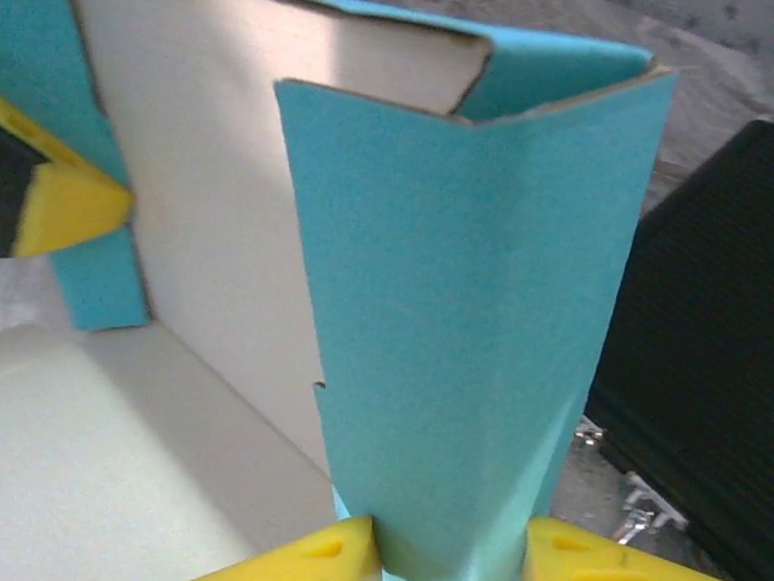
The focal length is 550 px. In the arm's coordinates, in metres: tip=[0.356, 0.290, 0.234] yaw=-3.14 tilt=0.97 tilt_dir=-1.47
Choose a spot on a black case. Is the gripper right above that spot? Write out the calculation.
Black case: at (740, 394)
Where the gripper would land: (446, 546)
Gap right in the image ~ 0.112 m
Gap up in the image ~ 0.083 m
Image right, in the arm's axes = (cos(yaw), sin(yaw)) = (cos(-3.14), sin(-3.14)) = (-1.000, -0.002)
Image up, in the arm's axes = (-sin(yaw), cos(yaw)) = (0.002, -1.000)
Move = gap right * image right + gap up * image up = 0.112 * (-1.000, -0.002) + 0.083 * (0.002, -1.000) = (-0.112, -0.083) m
New position = tip + move = (0.356, 0.290) + (-0.112, -0.083) = (0.244, 0.207) m
Distance to move = sqrt((-0.112)**2 + (-0.083)**2) = 0.139 m
Lined up (within 0.02 m)? 0.139 >= 0.02, so no
